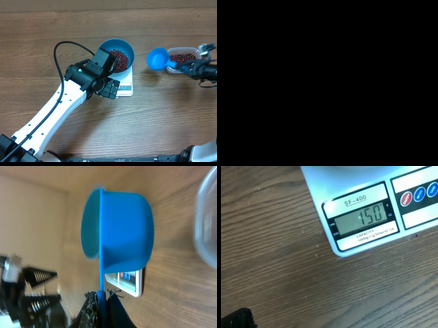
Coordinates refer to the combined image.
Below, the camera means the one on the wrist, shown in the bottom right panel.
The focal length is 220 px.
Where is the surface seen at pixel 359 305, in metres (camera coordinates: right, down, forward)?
(0.036, 0.070, 0.259)

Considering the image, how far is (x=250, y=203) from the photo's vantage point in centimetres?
25.3

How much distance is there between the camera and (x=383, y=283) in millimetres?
251

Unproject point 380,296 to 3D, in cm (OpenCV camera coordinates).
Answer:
(6.1, 5.9, 25.4)

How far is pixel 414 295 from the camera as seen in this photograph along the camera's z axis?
0.249 meters

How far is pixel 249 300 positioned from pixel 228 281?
32 millimetres

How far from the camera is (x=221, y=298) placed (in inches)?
10.84

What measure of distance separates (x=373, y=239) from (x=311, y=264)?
0.077 meters

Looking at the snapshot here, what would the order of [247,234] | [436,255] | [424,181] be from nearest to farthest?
[424,181], [436,255], [247,234]

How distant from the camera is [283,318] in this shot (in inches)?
10.69

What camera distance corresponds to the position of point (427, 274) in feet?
0.797

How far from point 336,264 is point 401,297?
8.7cm

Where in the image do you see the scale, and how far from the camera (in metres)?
[428,210], 0.215 metres

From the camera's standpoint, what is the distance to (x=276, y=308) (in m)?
0.270

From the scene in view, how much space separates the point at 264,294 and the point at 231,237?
7.4 cm

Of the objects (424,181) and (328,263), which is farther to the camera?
(328,263)

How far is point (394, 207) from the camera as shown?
0.218 meters

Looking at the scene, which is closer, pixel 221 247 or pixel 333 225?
pixel 333 225
